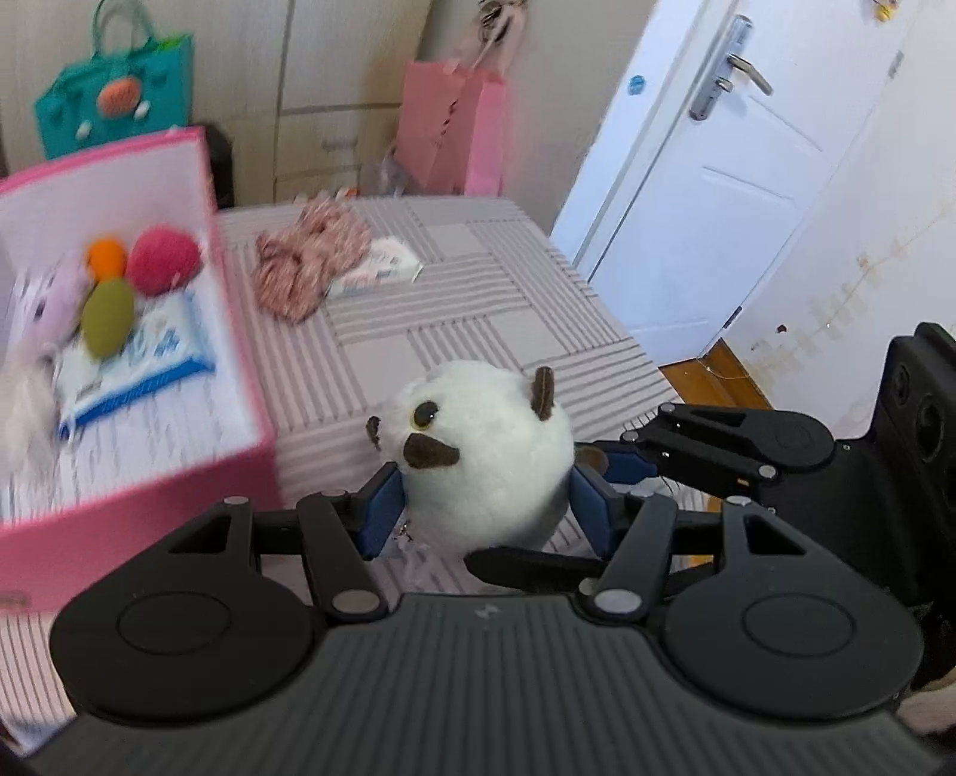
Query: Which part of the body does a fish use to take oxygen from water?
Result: A fish uses its gills to take oxygen from water.
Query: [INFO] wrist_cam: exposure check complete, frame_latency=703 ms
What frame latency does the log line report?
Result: 703 ms
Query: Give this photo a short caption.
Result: Gripper holding a white plush toy
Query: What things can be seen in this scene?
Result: There is a black gripper, a plush toy, an open box with small items in it, a scrunchie, a patterned cloth, two bags, cabinets and a door.
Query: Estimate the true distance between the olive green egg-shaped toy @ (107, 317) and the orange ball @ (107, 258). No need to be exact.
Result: Just about 0.08 m.
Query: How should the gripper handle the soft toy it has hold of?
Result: Squeeze it gently around the middle so it stays secure without being crushed, and avoid pulling on its small attached parts.
